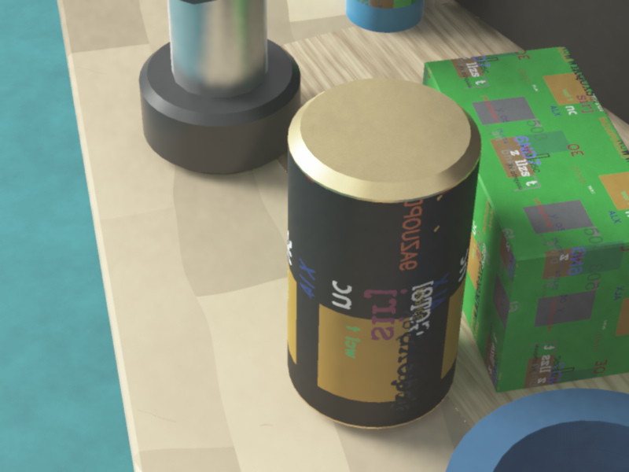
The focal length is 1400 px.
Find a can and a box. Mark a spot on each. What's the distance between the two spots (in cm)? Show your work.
Can: pixel (378, 248), depth ≈ 46.8 cm
Box: pixel (543, 219), depth ≈ 51.7 cm
Difference across the image ≈ 6.4 cm
Depth difference = 51.7 - 46.8 = 4.9 cm
Straight-line distance = √(difference across the image² + depth difference²) = √(6.4² + 4.9²) = 8.1 cm
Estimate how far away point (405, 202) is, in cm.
45.5
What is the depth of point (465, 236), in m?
0.488
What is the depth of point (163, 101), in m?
0.631
